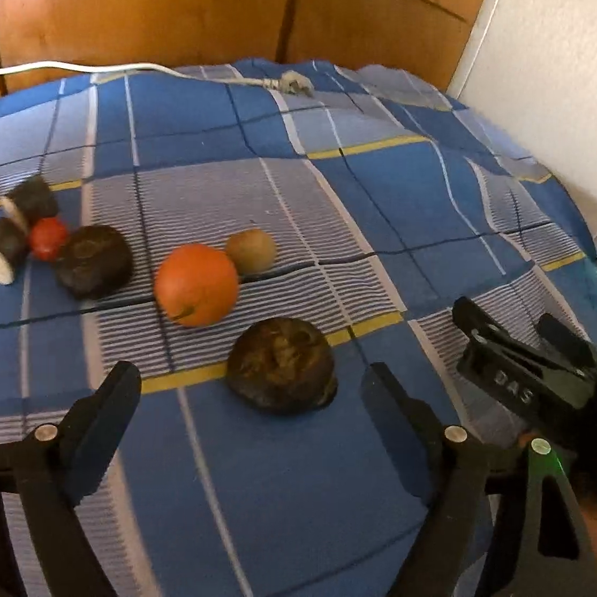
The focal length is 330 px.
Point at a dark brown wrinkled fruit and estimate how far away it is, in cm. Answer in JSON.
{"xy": [280, 364], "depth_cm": 13.0}
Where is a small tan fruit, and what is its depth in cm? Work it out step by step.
Pixel: (251, 250)
Edges: (241, 232), (265, 272)
Size in the image = √((265 - 241)² + (272 - 232)²) = 47 px
True size ≈ 2.5 cm
Distance = focal length · true size / size in the image = 330 · 2.5 / 47 = 17.6 cm
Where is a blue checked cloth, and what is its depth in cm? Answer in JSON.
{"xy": [307, 201], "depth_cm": 22.9}
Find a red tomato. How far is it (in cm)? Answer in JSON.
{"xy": [47, 239], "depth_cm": 15.8}
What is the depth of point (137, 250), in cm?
18.6
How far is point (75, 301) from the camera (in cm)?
16.0
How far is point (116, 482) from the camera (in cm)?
11.1
